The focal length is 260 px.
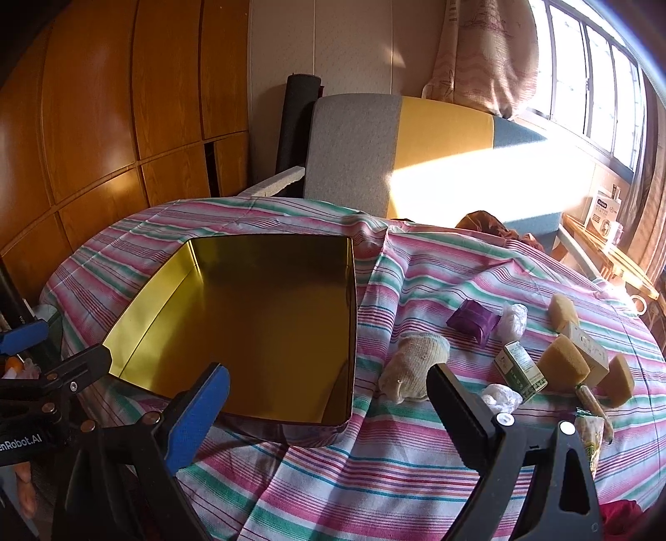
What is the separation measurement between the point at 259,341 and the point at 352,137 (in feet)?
3.068

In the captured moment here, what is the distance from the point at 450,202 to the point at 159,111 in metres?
1.242

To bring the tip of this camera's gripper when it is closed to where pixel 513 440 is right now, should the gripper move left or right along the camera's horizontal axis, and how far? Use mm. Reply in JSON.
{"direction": "right", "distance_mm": 54}

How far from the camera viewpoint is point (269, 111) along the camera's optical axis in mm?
1154

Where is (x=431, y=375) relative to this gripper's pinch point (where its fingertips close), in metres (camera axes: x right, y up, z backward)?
(0.045, -0.001, 0.027)

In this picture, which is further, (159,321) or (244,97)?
(244,97)

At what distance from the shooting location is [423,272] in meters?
0.396

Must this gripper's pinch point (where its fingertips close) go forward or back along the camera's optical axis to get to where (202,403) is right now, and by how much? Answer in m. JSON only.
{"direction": "back", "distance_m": 0.047}

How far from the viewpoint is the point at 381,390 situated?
0.223m

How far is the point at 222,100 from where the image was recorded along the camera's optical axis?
3.177 feet

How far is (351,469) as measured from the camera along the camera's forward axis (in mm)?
178

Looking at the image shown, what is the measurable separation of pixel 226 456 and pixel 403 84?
1389mm

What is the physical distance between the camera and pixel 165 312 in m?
0.319

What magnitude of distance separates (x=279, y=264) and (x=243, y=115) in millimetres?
1284

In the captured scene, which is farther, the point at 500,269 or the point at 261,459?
the point at 500,269

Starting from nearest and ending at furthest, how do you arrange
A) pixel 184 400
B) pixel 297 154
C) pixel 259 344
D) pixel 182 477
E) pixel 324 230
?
pixel 184 400, pixel 182 477, pixel 259 344, pixel 324 230, pixel 297 154

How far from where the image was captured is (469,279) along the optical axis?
366 mm

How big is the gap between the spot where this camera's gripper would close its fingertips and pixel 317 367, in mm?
142

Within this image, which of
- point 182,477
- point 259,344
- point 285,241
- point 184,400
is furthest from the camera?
point 285,241

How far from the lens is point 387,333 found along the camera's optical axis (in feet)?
0.954

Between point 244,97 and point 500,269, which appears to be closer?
point 500,269

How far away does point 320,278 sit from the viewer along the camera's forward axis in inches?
15.01

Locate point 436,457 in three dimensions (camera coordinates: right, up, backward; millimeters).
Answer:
(98, -149, -177)

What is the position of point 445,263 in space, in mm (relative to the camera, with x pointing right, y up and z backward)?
(209, 48, -419)

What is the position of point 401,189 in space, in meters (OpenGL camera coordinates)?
(0.292, 0.401, -0.923)

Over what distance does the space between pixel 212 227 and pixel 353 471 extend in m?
0.540

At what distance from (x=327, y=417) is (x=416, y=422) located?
0.274ft
